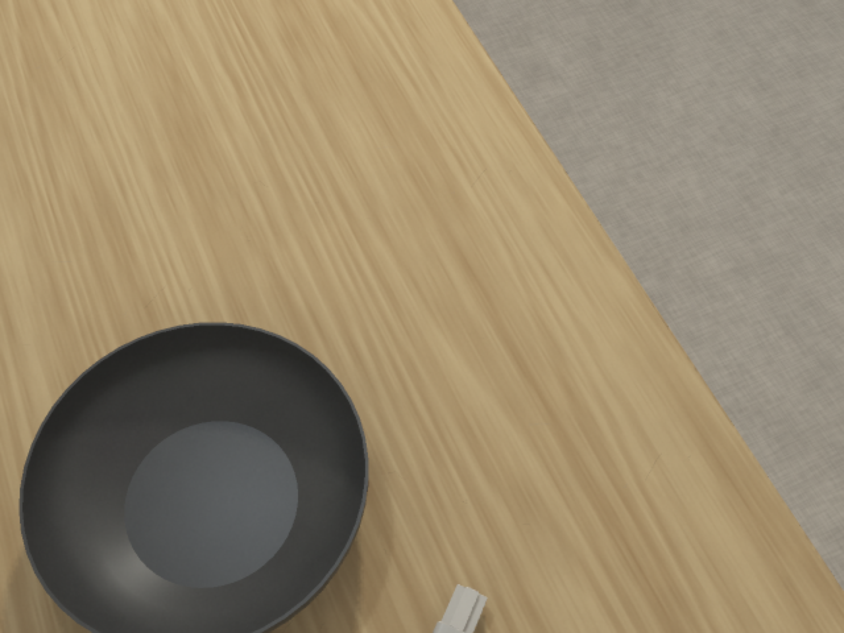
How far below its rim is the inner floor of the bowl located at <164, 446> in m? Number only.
0.03
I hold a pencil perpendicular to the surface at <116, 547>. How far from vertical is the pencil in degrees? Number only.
24
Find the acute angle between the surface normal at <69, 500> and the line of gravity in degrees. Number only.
40
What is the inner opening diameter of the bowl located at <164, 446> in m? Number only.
0.12
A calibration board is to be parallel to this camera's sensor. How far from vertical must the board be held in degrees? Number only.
61
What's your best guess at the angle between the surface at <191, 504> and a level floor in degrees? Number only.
0
